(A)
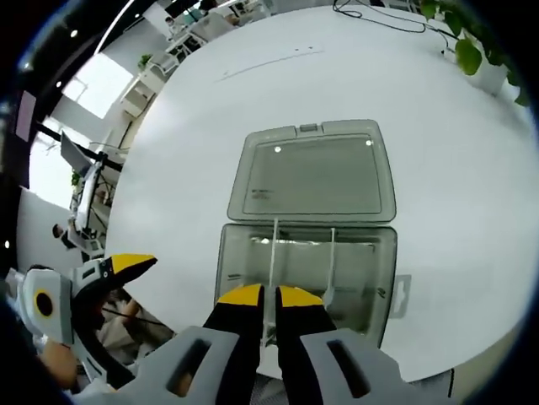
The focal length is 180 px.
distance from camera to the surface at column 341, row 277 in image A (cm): 16
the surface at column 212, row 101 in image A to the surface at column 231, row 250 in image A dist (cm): 34
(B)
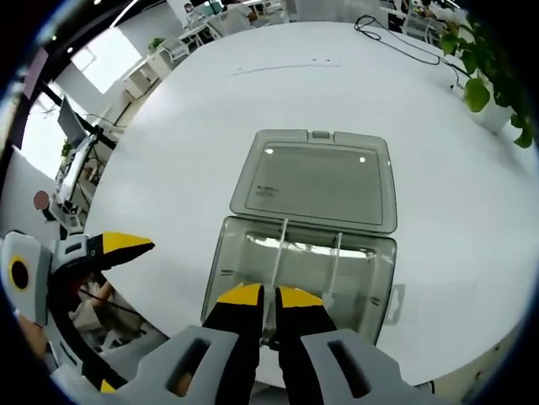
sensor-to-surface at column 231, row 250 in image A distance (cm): 18
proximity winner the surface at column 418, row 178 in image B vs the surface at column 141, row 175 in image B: surface at column 418, row 178 in image B
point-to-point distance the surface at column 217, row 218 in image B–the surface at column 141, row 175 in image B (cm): 25
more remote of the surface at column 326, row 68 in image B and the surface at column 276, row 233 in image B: surface at column 326, row 68 in image B
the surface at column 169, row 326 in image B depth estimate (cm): 19
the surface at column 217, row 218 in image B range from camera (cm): 22
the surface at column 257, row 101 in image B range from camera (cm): 29
